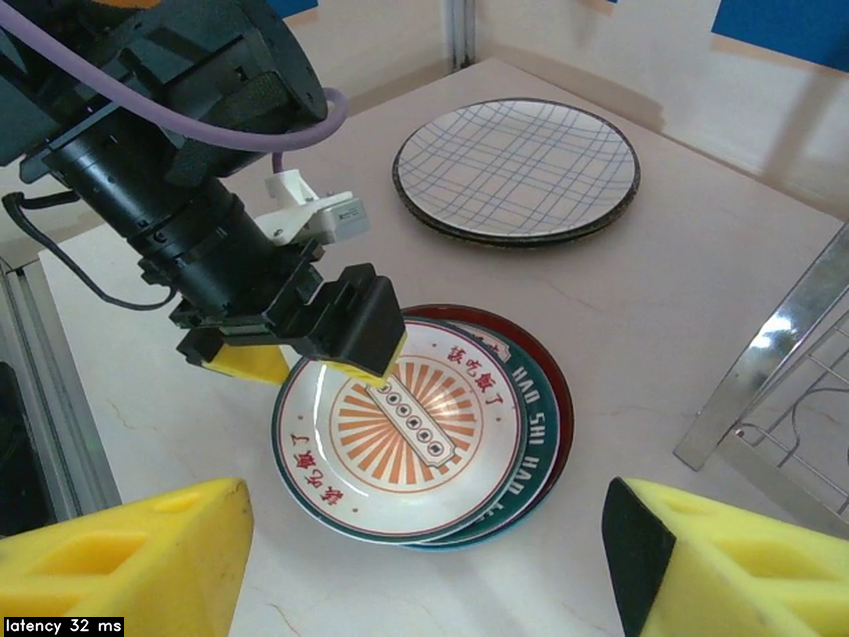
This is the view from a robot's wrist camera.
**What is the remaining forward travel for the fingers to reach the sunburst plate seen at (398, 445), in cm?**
around 22.3 cm

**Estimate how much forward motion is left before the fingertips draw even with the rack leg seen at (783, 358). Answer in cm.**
around 17.3 cm

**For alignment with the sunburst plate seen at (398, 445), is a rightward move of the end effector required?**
no

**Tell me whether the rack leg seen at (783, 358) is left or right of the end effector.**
right

